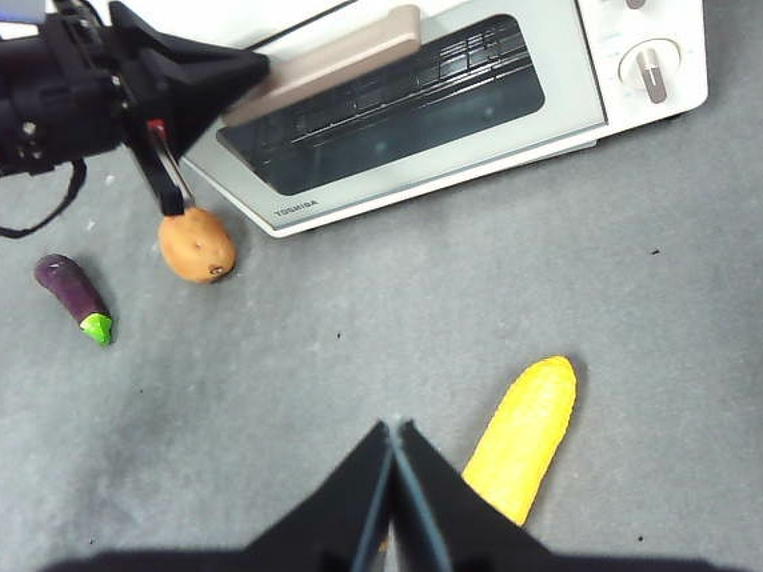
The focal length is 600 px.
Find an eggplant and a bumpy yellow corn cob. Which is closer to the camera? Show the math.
Eggplant: at (58, 272), depth ≈ 66.2 cm
Bumpy yellow corn cob: at (504, 470), depth ≈ 34.6 cm
Comparison: 34.6 < 66.2
Closer to the camera: bumpy yellow corn cob
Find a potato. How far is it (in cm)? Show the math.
Position in the image: (196, 247)
Edges: (166, 259), (224, 230)
Apparent size = √((224 − 166)² + (259 − 230)²) = 65 px
Physical size ≈ 6.1 cm
Depth = focal length × physical size ÷ apparent size = 600 × 6.1 ÷ 65 = 56.3 cm
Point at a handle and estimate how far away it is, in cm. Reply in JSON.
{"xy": [390, 39], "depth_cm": 32.8}
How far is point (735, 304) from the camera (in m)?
0.368
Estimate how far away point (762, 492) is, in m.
0.321
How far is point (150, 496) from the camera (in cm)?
51.0
